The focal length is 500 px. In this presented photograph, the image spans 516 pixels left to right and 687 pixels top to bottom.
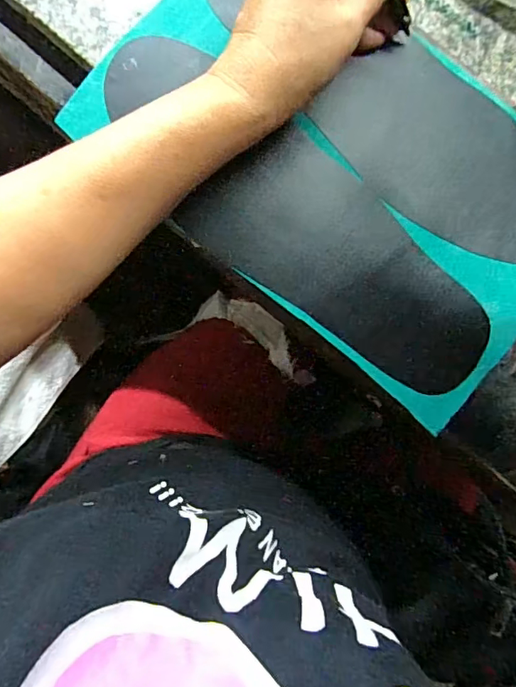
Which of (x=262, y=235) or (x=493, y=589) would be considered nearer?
(x=262, y=235)

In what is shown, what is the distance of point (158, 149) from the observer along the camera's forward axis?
0.239m

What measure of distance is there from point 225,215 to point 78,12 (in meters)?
0.167

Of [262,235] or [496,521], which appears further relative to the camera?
[496,521]

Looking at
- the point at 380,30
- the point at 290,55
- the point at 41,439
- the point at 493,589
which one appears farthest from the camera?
the point at 41,439

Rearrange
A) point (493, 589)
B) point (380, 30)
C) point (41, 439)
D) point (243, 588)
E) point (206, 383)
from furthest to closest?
point (206, 383), point (41, 439), point (493, 589), point (380, 30), point (243, 588)

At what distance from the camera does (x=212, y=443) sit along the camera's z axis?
0.456 metres

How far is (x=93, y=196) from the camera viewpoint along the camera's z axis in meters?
0.234

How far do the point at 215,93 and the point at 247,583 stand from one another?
25.7 cm

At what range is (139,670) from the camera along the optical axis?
187 mm

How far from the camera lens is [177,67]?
0.296m

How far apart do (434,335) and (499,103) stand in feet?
0.512

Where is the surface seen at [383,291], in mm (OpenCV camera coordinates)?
(77, -32, 312)

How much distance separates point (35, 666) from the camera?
155 mm

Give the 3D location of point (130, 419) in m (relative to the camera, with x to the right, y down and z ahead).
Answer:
(-0.125, 0.073, 0.482)

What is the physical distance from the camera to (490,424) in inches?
14.49

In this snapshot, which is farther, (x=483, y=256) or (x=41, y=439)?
(x=41, y=439)

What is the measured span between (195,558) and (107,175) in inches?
7.55

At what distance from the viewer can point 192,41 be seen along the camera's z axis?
0.967 feet

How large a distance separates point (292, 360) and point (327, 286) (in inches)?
8.66

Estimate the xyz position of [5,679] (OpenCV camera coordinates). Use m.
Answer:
(-0.076, 0.101, 0.148)

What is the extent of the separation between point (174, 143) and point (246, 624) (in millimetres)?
232

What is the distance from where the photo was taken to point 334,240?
309 mm
